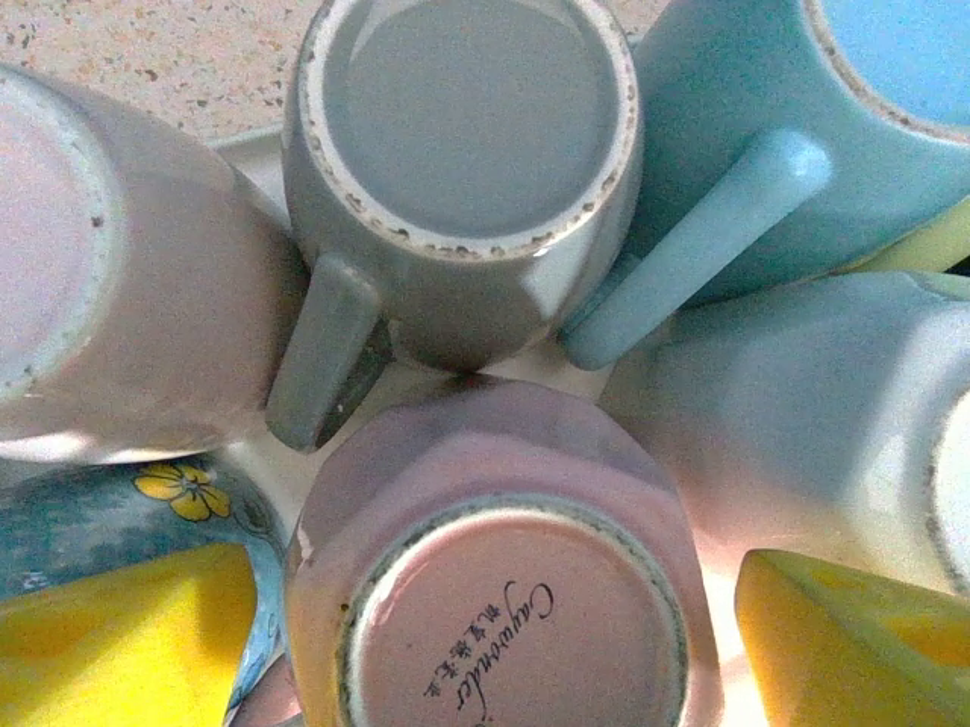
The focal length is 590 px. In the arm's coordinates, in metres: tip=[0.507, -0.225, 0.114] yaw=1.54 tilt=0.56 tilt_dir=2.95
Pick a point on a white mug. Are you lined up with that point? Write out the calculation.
White mug: pixel (817, 409)
Going straight down, the gripper lands at: (492, 579)
Error right in the image ≈ 0.053 m
Error up in the image ≈ 0.027 m
Image right, in the arm's axes = (cos(yaw), sin(yaw)) = (cos(1.54), sin(1.54)) = (0.031, 1.000)
Image up, in the arm's axes = (-sin(yaw), cos(yaw)) = (-1.000, 0.031)
Move = error right * image right + error up * image up = 0.053 * (0.031, 1.000) + 0.027 * (-1.000, 0.031) = (-0.025, 0.054) m
Target = tip + move = (0.507, -0.225) + (-0.025, 0.054) = (0.482, -0.171) m
Distance to move = sqrt((-0.025)^2 + 0.054^2) = 0.060 m
Lined up (within 0.02 m)? 0.060 >= 0.02, so no
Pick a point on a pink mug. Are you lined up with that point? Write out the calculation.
Pink mug: pixel (500, 470)
Going straight down, the gripper lands at: (492, 579)
Error right in the image ≈ -0.001 m
Error up in the image ≈ 0.019 m
Image right, in the arm's axes = (cos(yaw), sin(yaw)) = (cos(1.54), sin(1.54)) = (0.031, 1.000)
Image up, in the arm's axes = (-sin(yaw), cos(yaw)) = (-1.000, 0.031)
Move = error right * image right + error up * image up = -0.001 * (0.031, 1.000) + 0.019 * (-1.000, 0.031) = (-0.019, 0.000) m
Target = tip + move = (0.507, -0.225) + (-0.019, 0.000) = (0.488, -0.225) m
Distance to move = sqrt((-0.019)^2 + 0.000^2) = 0.019 m
Lined up (within 0.02 m)? 0.019 < 0.02, so yes
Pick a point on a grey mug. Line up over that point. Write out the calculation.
Grey mug: pixel (470, 137)
Going straight down, the gripper lands at: (492, 579)
Error right in the image ≈ -0.005 m
Error up in the image ≈ 0.068 m
Image right, in the arm's axes = (cos(yaw), sin(yaw)) = (cos(1.54), sin(1.54)) = (0.031, 1.000)
Image up, in the arm's axes = (-sin(yaw), cos(yaw)) = (-1.000, 0.031)
Move = error right * image right + error up * image up = -0.005 * (0.031, 1.000) + 0.068 * (-1.000, 0.031) = (-0.068, -0.003) m
Target = tip + move = (0.507, -0.225) + (-0.068, -0.003) = (0.439, -0.228) m
Distance to move = sqrt((-0.068)^2 + (-0.003)^2) = 0.068 m
Lined up already (within 0.02 m)? 0.068 >= 0.02, so no
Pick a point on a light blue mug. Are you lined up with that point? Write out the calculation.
Light blue mug: pixel (849, 106)
Going straight down, the gripper lands at: (492, 579)
Error right in the image ≈ 0.056 m
Error up in the image ≈ 0.076 m
Image right, in the arm's axes = (cos(yaw), sin(yaw)) = (cos(1.54), sin(1.54)) = (0.031, 1.000)
Image up, in the arm's axes = (-sin(yaw), cos(yaw)) = (-1.000, 0.031)
Move = error right * image right + error up * image up = 0.056 * (0.031, 1.000) + 0.076 * (-1.000, 0.031) = (-0.074, 0.058) m
Target = tip + move = (0.507, -0.225) + (-0.074, 0.058) = (0.433, -0.167) m
Distance to move = sqrt((-0.074)^2 + 0.058^2) = 0.094 m
Lined up (within 0.02 m)? 0.094 >= 0.02, so no
